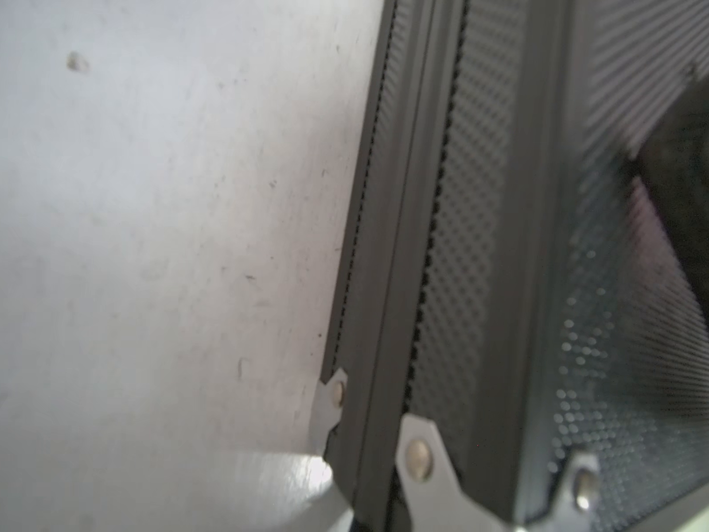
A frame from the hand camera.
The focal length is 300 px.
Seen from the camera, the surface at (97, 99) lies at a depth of 2.4 in.
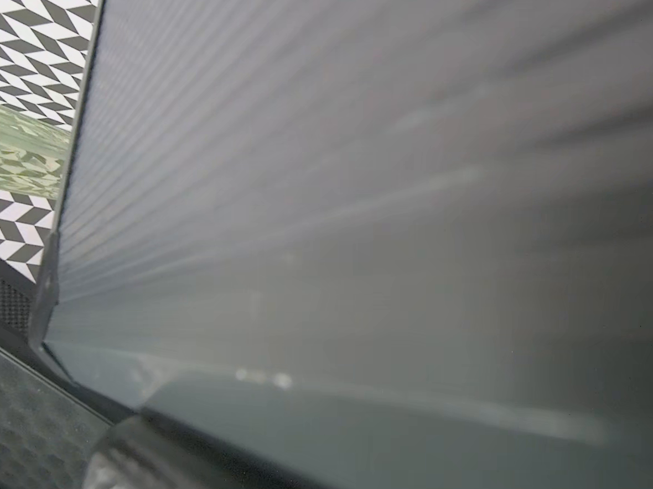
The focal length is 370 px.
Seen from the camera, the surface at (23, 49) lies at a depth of 15.1 in.
